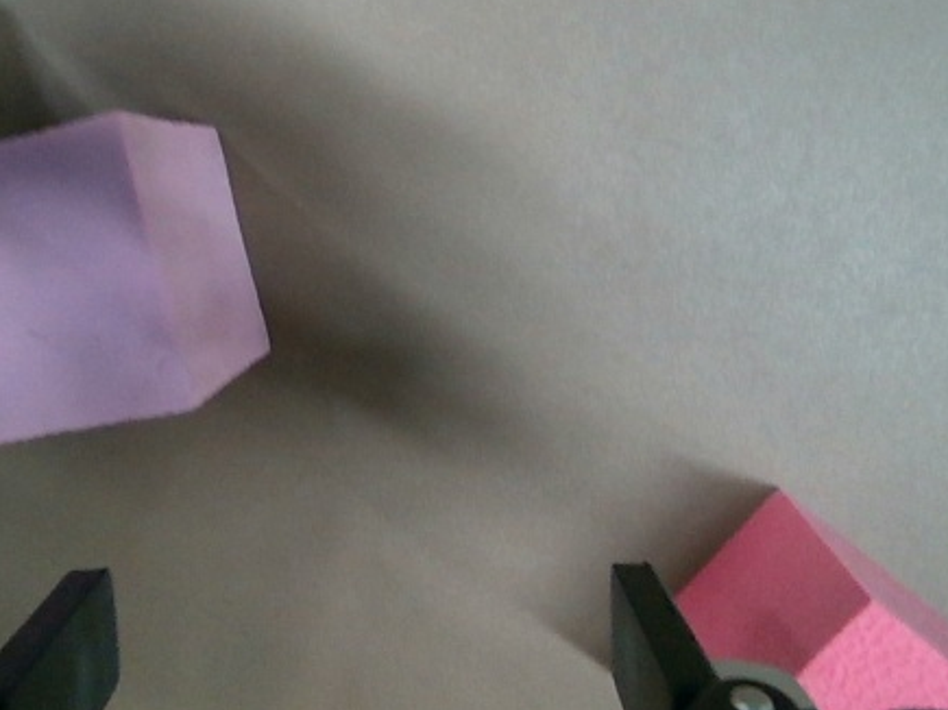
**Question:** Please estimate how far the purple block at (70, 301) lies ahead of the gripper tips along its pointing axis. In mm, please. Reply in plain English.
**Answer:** 7 mm forward.

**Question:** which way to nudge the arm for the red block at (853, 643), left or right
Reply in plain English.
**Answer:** Hmm, right.

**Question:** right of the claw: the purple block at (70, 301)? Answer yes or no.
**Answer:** No

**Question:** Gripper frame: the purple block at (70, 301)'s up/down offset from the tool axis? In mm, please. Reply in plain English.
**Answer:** It's 53 mm up.

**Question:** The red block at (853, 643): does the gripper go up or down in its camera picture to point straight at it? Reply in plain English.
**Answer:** Shift down, then it points at the red block at (853, 643).

